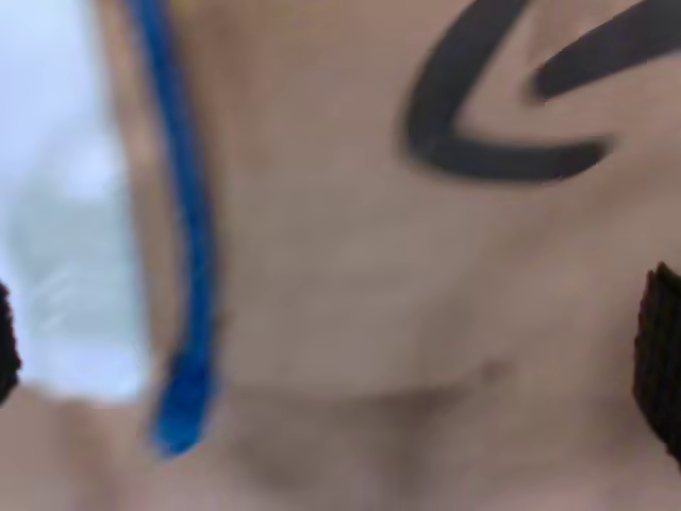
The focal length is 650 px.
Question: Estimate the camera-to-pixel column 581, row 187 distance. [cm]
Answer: 22.5 cm

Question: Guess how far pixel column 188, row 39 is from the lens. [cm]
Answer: 20.9 cm

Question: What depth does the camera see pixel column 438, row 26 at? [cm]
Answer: 20.7 cm

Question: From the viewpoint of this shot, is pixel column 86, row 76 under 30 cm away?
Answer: Yes

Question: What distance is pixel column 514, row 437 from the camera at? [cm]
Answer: 26.3 cm

